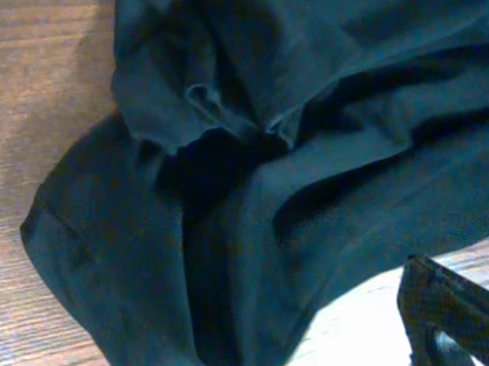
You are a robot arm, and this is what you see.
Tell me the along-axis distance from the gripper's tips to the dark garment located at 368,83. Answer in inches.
Around 4.6 inches
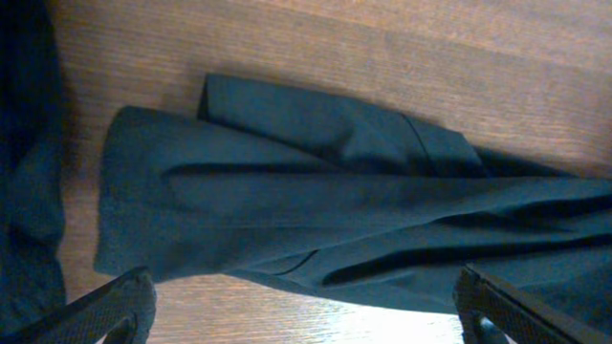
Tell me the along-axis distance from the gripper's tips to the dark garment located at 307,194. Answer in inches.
Around 3.2 inches
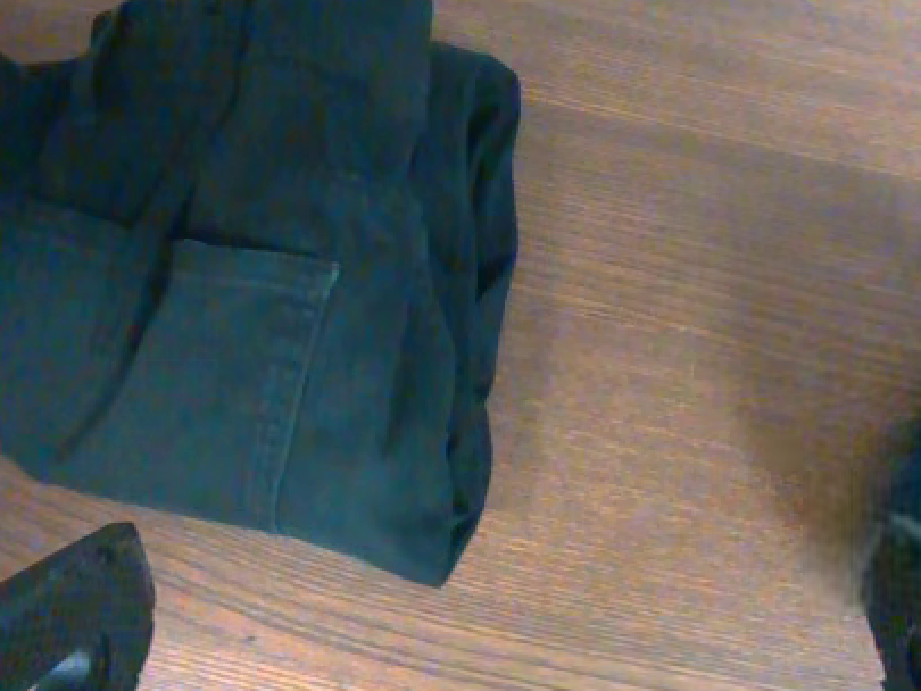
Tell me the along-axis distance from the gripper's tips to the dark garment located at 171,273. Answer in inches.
Around 6.3 inches
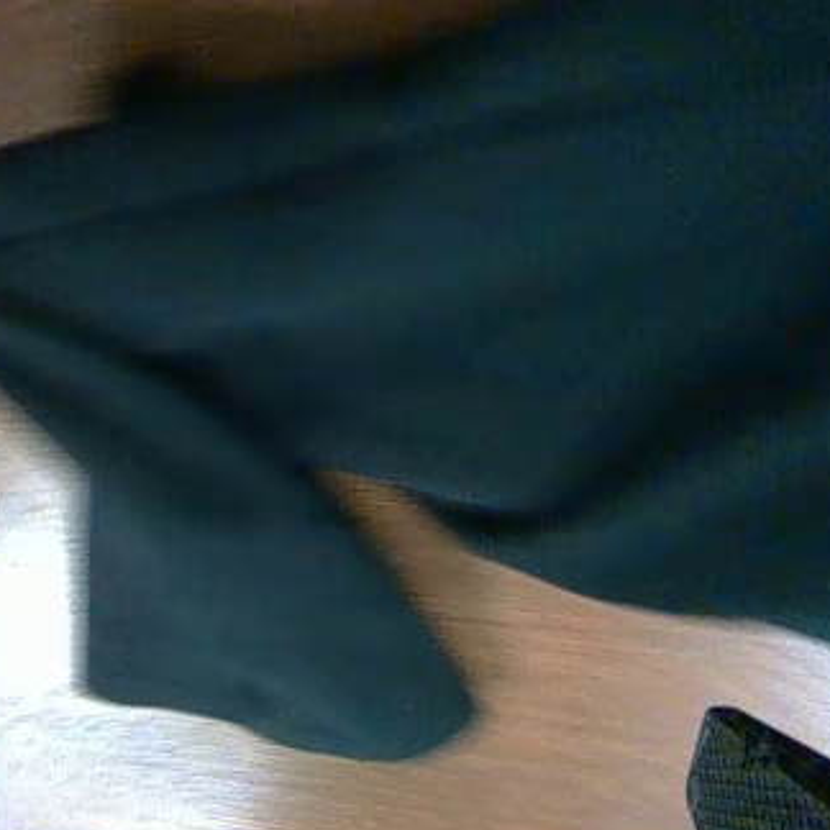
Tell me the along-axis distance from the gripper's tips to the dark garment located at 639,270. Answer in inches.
Around 3.8 inches
